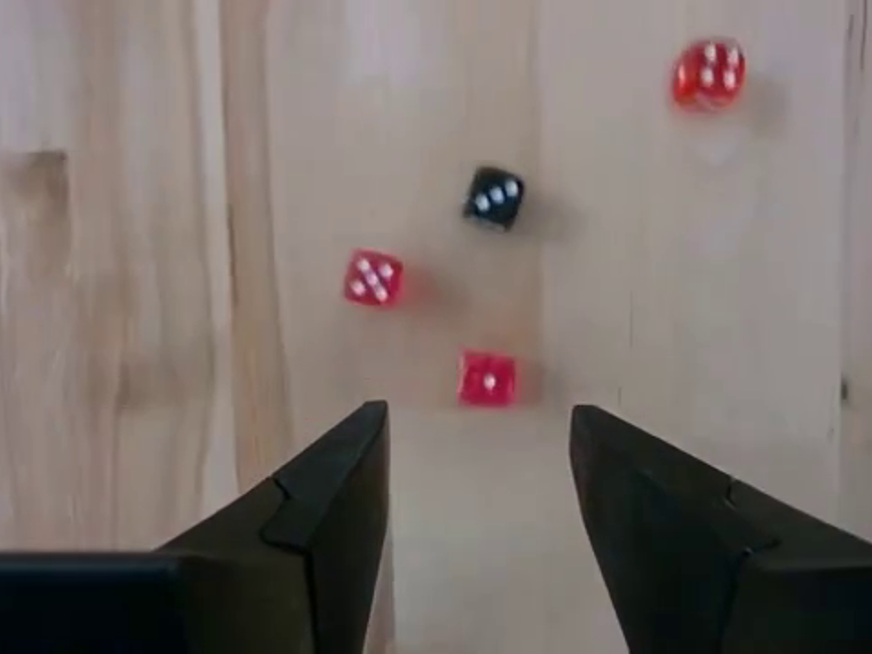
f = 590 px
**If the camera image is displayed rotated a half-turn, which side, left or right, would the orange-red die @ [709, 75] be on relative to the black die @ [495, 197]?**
Left.

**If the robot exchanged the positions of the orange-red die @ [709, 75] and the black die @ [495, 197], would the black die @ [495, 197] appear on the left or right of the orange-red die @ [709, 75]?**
Right.

